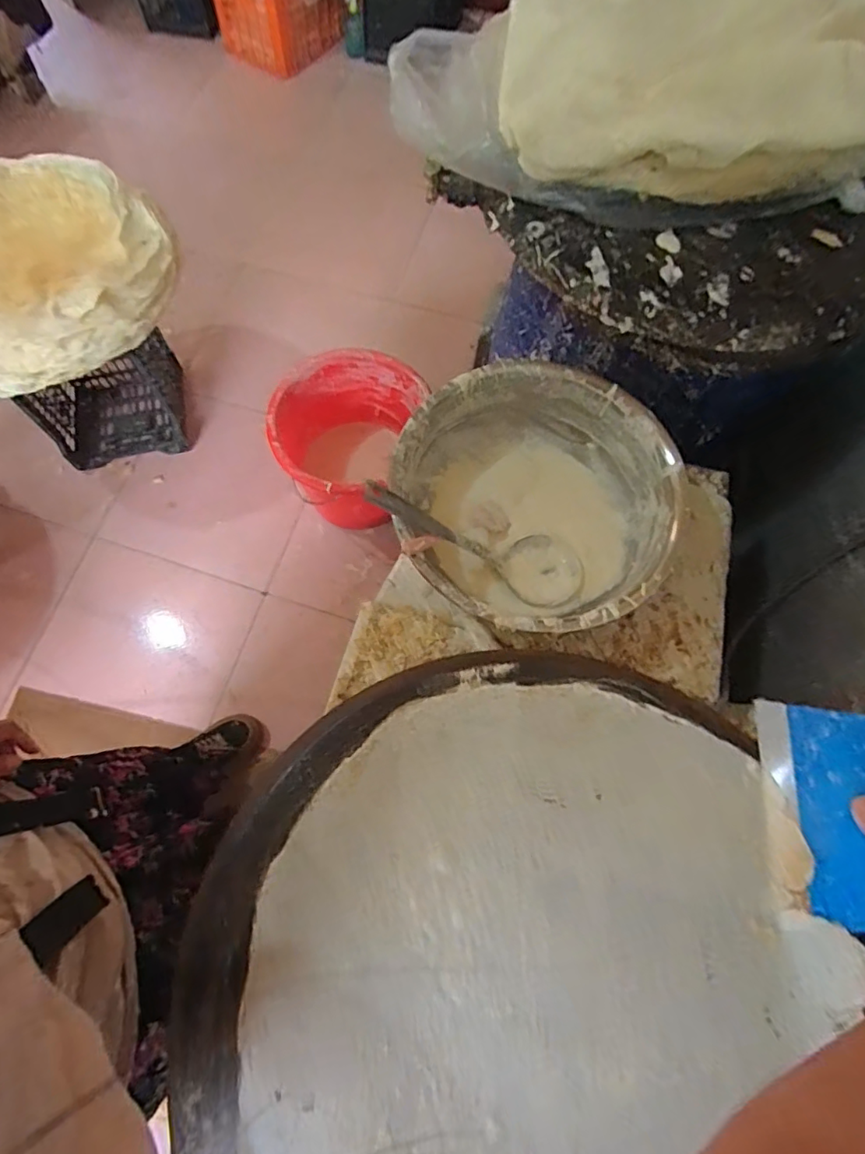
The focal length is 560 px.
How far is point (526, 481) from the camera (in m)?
0.73
